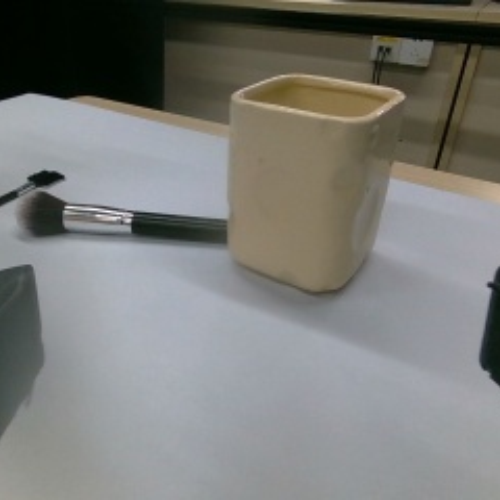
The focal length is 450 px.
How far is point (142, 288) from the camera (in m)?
0.279
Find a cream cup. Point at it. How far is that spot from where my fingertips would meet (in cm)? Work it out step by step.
Where the fingertips would meet: pixel (255, 275), depth: about 11.2 cm
Cream cup: pixel (313, 178), depth: about 23.1 cm
Ahead = object depth - fingertip depth = 23.1 - 11.2 = 11.9 cm
Right of the fingertips: about 3.9 cm
Down from the fingertips: about -4.3 cm
Straight-line distance = sqrt(ahead^2 + right^2 + down^2) = sqrt(11.9^2 + 3.9^2 + (-4.3)^2) = 13.2 cm
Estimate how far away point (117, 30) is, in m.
1.380
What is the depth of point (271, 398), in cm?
21.0
